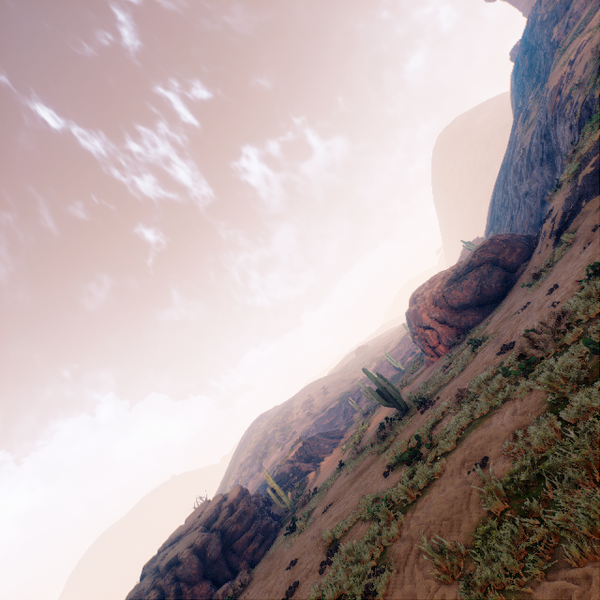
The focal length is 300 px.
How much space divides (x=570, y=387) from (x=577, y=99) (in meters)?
25.4

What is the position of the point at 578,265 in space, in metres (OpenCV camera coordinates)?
(9.38, -1.15, 10.09)

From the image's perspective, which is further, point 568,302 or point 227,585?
point 227,585

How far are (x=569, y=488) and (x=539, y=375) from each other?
3280mm

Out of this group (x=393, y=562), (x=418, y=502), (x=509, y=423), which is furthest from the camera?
(x=418, y=502)

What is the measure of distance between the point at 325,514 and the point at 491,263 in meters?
16.8

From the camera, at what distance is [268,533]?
18812 mm

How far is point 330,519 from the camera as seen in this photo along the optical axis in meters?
10.7

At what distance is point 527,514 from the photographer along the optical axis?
3416mm

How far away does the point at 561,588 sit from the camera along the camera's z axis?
2527mm

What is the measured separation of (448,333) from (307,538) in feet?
51.9

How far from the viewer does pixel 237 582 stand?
13727 mm

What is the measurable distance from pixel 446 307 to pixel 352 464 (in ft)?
40.4

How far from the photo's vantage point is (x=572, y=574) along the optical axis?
8.39ft

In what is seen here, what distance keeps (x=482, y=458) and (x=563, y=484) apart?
2228 millimetres

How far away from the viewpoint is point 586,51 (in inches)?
898

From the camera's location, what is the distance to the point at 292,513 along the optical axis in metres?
21.1

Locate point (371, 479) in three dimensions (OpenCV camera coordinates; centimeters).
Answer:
(250, 627, 1048)

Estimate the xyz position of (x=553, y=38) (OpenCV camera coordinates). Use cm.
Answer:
(3130, -3223, 3703)

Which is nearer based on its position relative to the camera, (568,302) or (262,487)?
(568,302)

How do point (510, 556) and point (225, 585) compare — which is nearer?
point (510, 556)

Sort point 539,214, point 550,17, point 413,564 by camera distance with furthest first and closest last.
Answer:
point 550,17, point 539,214, point 413,564

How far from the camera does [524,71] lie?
2016 inches
